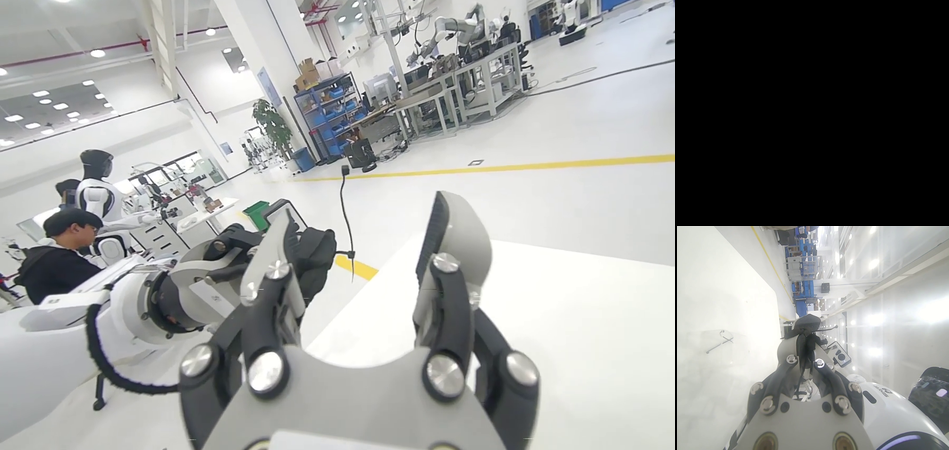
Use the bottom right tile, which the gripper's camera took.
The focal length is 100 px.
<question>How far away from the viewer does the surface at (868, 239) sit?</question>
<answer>Looks like 4.03 m.</answer>
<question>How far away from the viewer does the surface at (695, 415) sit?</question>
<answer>Looks like 0.19 m.</answer>
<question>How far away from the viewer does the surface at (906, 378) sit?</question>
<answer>Looks like 3.73 m.</answer>
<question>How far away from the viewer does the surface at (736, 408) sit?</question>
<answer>Looks like 0.29 m.</answer>
